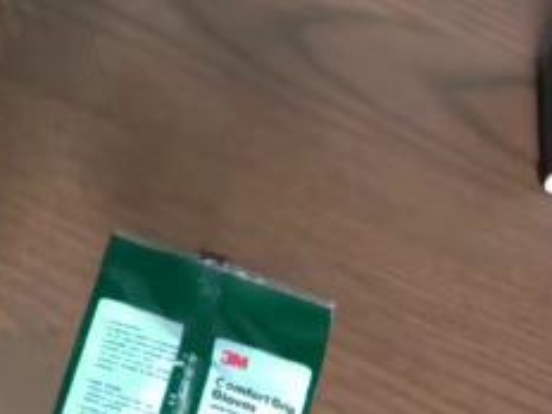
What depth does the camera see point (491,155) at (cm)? 54.8
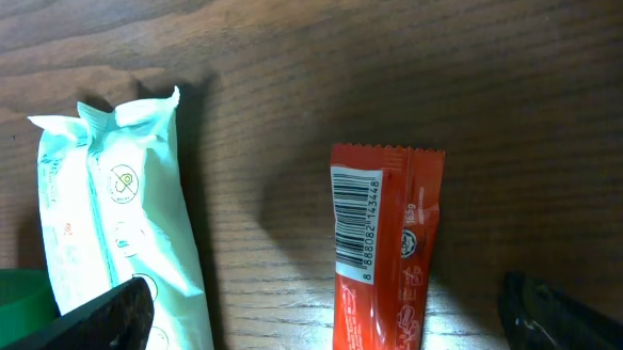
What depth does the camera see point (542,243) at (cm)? 9.1
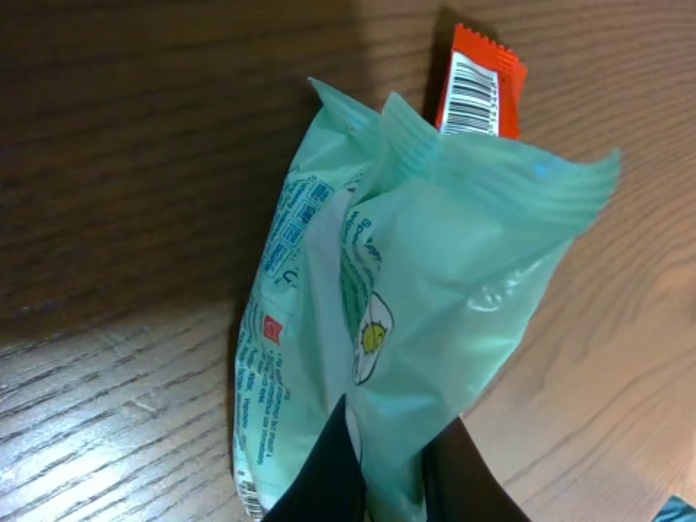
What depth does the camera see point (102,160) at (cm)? 8.6
